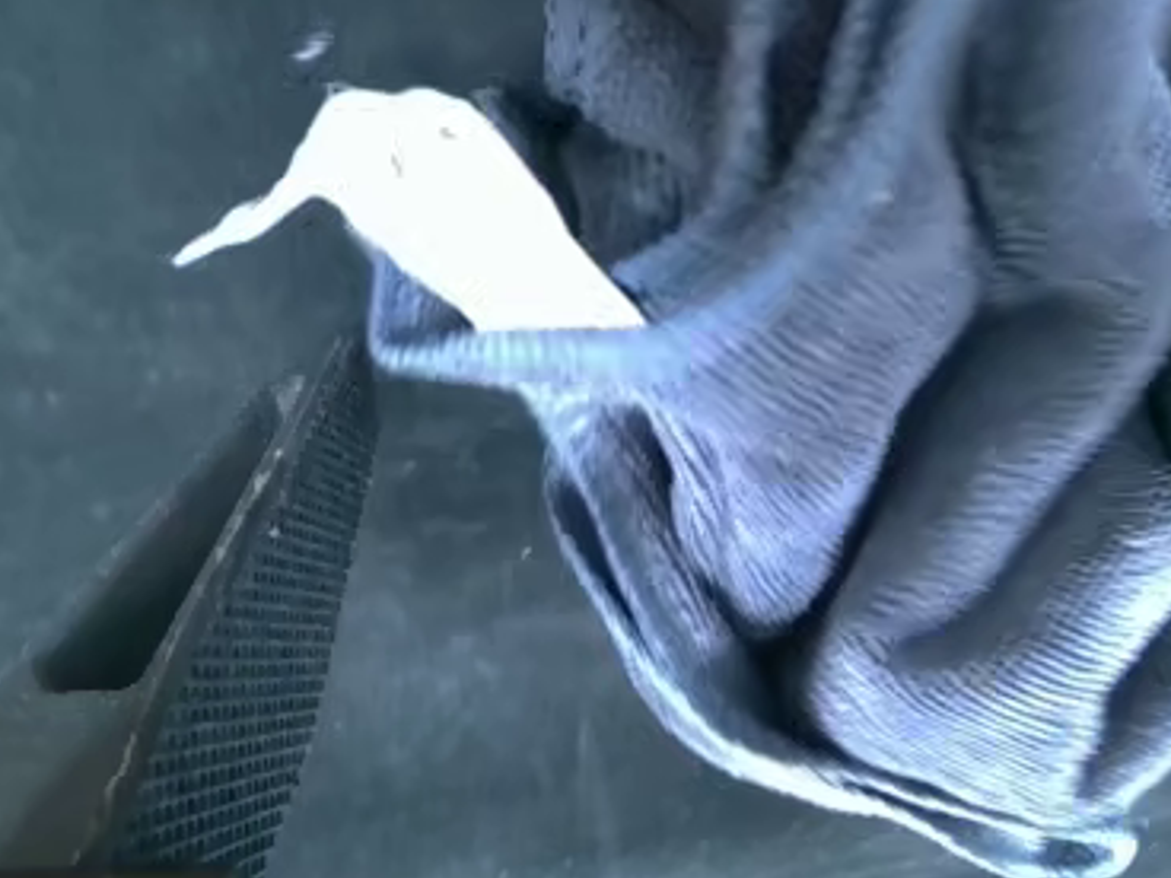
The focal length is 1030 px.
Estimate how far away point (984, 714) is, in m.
0.109
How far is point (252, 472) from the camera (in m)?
0.094
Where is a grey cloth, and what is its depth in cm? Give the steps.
Location: (940, 335)
Edges: (373, 335), (1162, 353)
Span in the image = √((1162 − 373)² + (353 − 335)²) = 789 px
Real span ≈ 7.6 cm
Distance from the camera = focal length × real span ÷ span in the image = 1030 × 7.6 ÷ 789 = 9.9 cm
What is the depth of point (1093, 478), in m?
0.106
